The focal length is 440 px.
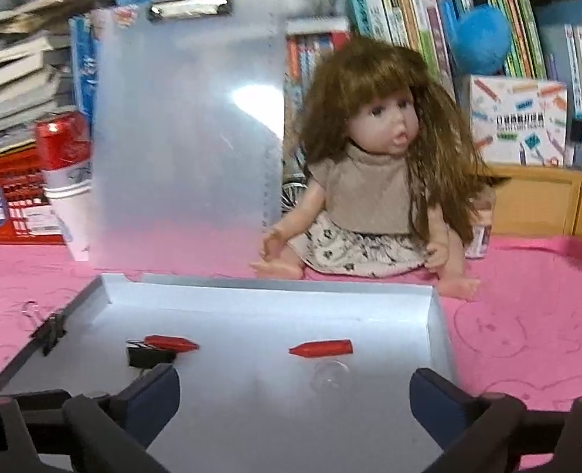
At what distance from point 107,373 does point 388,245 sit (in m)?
0.283

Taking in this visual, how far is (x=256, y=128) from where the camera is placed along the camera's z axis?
0.454 m

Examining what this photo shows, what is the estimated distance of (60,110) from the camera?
0.443m

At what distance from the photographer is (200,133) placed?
46.1cm

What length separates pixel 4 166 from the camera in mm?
523

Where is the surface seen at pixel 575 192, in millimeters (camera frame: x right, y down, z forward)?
(327, -56, 426)

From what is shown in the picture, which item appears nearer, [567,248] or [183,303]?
[183,303]

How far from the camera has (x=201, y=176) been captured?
46.1cm

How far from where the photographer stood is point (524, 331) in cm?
32.0

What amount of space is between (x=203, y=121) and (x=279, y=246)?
163 millimetres

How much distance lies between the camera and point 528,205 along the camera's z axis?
0.446 metres

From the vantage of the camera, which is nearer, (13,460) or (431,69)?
(13,460)

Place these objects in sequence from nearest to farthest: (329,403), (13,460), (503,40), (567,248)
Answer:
(13,460)
(329,403)
(503,40)
(567,248)

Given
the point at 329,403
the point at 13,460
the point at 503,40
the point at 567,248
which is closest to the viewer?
the point at 13,460

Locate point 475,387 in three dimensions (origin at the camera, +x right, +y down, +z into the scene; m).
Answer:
(0.128, 0.103, 0.269)

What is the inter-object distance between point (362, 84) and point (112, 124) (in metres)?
0.290

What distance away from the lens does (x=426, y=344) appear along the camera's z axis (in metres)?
0.312

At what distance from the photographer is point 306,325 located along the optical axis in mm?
342

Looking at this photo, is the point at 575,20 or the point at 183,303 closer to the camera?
the point at 183,303

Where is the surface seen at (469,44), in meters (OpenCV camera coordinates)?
(0.188, -0.208, 0.408)

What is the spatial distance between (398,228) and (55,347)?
0.329 meters

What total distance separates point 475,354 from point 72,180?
17.56 inches

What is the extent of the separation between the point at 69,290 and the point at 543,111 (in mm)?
557
